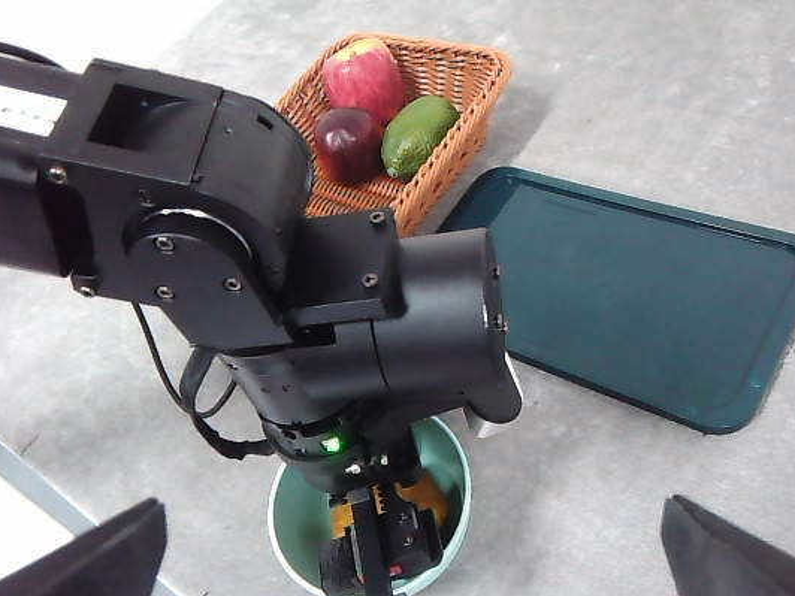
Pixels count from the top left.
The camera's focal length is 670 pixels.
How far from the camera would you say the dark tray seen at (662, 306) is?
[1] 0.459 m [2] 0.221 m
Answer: [1] 0.459 m
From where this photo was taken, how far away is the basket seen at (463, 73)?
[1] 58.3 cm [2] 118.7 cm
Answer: [1] 58.3 cm
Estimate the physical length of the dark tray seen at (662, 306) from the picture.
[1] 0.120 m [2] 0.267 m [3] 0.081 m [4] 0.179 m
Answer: [2] 0.267 m
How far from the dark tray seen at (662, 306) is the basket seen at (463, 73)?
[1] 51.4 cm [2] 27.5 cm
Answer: [2] 27.5 cm
